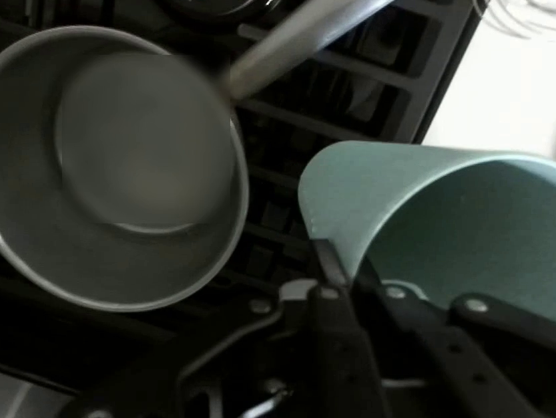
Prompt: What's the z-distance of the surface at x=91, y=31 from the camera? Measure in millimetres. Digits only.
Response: 271

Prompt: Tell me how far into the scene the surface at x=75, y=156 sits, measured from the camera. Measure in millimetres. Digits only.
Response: 398

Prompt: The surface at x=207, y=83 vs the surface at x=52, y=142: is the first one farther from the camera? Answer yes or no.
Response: no

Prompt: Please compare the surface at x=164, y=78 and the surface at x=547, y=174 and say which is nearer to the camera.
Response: surface at x=547, y=174

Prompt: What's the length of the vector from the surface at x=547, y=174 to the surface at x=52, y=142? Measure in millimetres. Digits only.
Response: 351

